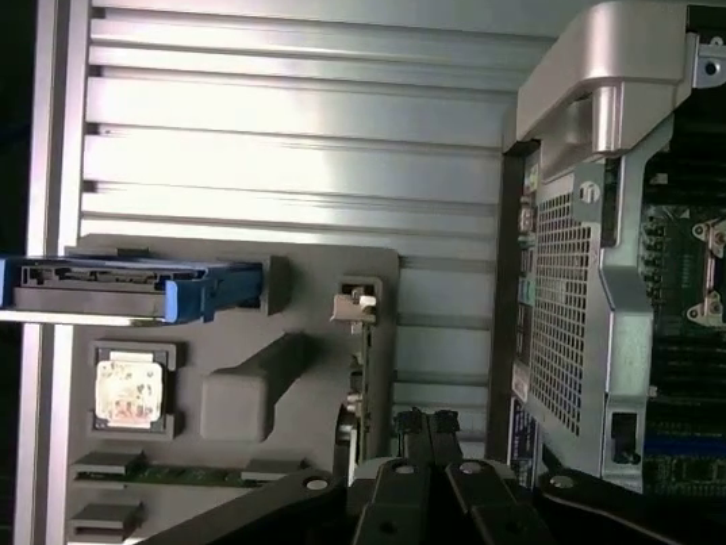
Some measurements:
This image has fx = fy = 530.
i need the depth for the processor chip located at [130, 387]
~0.347 m
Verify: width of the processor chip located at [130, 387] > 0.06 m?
Nope
